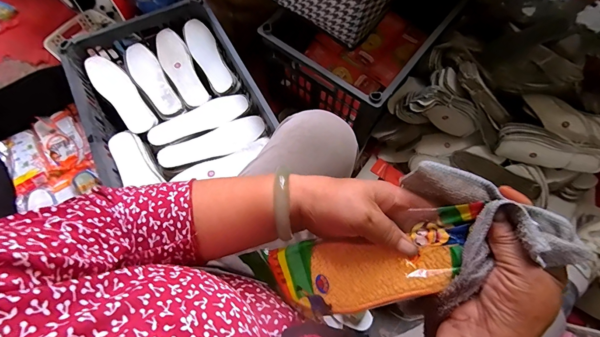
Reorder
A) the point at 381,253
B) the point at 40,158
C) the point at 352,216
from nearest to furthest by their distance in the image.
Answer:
the point at 352,216
the point at 381,253
the point at 40,158

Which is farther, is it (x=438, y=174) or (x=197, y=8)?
(x=197, y=8)

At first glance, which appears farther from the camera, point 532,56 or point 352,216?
point 532,56

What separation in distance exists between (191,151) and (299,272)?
46.0 centimetres

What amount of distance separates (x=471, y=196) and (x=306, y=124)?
237 mm

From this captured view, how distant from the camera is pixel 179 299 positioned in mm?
232

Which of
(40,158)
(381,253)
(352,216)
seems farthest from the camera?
(40,158)

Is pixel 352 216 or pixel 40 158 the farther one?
pixel 40 158

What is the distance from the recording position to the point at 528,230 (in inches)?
9.18

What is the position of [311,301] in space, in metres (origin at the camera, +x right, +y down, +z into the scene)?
(0.011, 0.127, 0.307)

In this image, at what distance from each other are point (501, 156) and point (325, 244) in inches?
29.40

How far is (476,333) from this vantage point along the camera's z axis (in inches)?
9.69

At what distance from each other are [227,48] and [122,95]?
0.27 metres

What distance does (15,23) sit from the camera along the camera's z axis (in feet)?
3.63

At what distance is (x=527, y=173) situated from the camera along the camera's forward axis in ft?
2.74

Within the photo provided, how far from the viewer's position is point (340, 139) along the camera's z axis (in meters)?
0.46

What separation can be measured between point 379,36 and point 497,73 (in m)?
0.35

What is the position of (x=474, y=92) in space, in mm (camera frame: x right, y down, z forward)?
(438, -192, 810)

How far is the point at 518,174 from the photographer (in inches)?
32.88

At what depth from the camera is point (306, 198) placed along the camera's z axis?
0.940 ft

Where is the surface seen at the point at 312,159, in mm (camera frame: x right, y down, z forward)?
(17, -12, 435)

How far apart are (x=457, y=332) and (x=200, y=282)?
0.21m

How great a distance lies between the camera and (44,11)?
1120mm
